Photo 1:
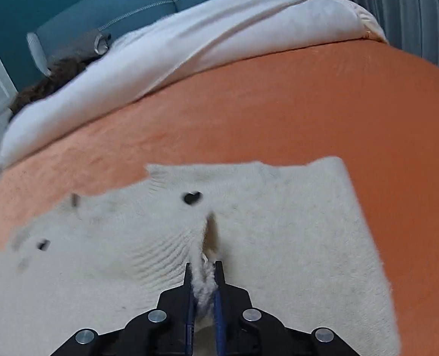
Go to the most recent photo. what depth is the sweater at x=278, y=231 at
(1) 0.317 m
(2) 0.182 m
2
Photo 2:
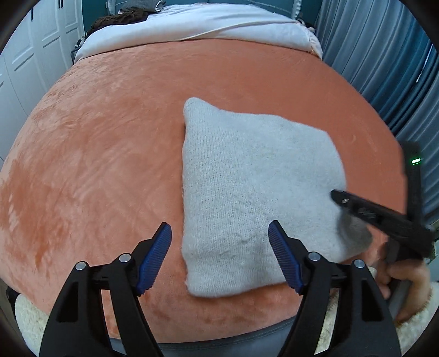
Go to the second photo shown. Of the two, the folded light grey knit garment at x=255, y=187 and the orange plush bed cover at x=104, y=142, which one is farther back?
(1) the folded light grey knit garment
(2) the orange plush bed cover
2
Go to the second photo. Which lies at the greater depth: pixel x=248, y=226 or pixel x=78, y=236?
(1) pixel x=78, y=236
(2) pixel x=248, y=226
1
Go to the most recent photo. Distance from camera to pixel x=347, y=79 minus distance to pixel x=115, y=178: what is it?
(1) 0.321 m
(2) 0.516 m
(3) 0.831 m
3
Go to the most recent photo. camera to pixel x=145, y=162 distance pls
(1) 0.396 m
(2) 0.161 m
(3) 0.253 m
3
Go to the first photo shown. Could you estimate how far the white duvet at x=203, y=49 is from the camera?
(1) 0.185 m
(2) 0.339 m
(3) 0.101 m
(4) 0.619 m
4
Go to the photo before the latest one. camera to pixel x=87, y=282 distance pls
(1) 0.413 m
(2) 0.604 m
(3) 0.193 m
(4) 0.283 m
3
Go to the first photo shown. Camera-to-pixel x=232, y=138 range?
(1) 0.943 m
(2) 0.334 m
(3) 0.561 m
2
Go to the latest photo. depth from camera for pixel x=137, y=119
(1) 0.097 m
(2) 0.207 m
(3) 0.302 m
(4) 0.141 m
3
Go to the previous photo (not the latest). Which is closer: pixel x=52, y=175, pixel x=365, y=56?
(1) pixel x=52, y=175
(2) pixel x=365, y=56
1
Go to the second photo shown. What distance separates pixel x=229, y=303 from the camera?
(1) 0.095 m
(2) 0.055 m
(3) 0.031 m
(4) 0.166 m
4
